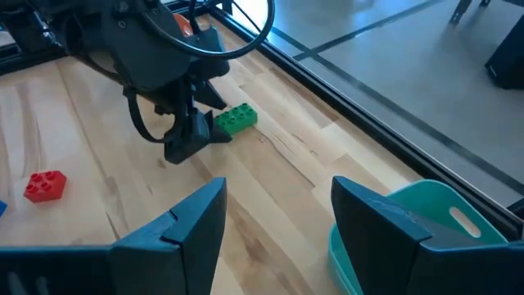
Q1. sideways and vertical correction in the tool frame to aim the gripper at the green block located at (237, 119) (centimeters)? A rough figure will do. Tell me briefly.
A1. The gripper should go 5 centimeters left and 5 centimeters down.

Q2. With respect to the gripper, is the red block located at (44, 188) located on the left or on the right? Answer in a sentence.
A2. To center on the red block located at (44, 188), the arm must translate left.

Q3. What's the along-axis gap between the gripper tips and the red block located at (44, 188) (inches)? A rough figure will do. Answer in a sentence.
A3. In the pointing direction, the distance still to close between the jaws and the red block located at (44, 188) is 7 inches.

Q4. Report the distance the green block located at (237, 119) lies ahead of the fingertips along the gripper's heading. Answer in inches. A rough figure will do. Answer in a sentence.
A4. Along where the gripper points, the separation between its tips and the green block located at (237, 119) is 12 inches.

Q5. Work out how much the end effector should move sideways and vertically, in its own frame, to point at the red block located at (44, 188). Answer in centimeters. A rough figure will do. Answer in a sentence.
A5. It's 27 centimeters left and 11 centimeters down in the gripper's frame.

